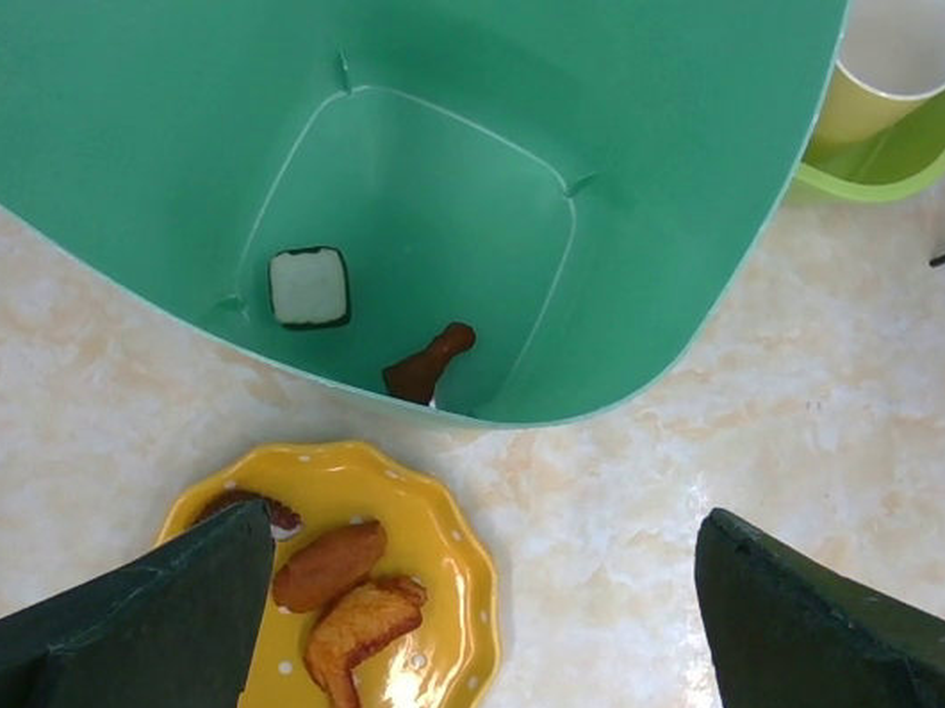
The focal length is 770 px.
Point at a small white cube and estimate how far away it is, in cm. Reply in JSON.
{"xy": [309, 271], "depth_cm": 41.6}
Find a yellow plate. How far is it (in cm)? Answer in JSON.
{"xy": [334, 480], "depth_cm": 42.1}
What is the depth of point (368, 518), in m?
0.424
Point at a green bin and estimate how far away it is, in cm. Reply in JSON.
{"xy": [534, 150], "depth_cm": 44.9}
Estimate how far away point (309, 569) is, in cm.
40.2
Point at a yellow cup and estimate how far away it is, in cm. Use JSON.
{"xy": [906, 36], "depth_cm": 37.2}
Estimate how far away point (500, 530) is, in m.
0.440
